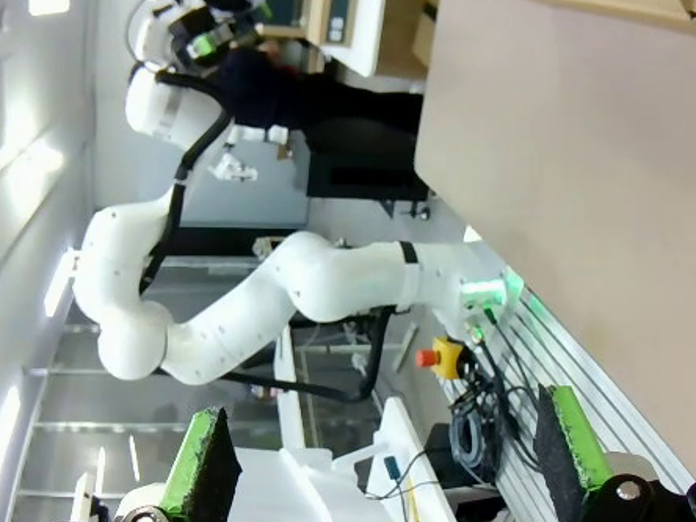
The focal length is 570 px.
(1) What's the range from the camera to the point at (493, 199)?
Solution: 30.7in
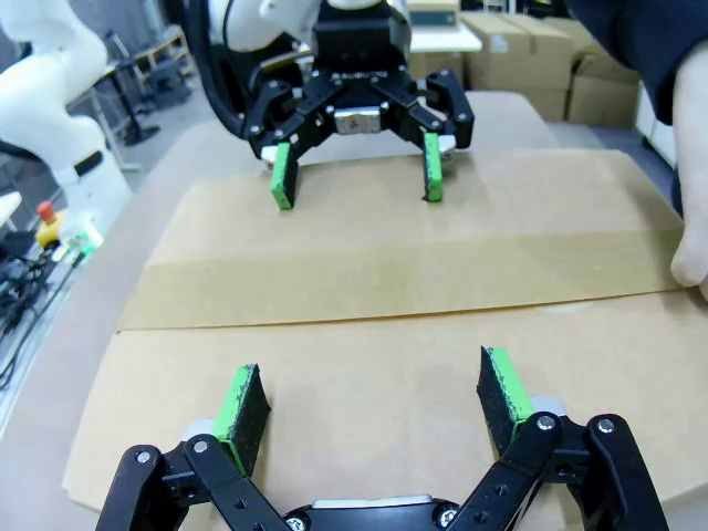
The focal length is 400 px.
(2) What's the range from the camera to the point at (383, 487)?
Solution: 4.8in
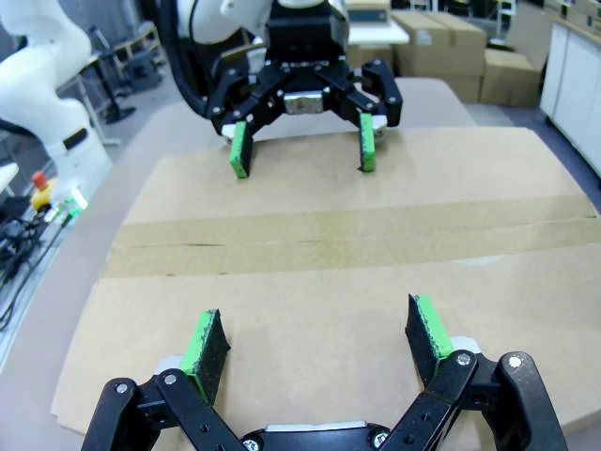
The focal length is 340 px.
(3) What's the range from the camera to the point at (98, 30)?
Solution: 117.8in
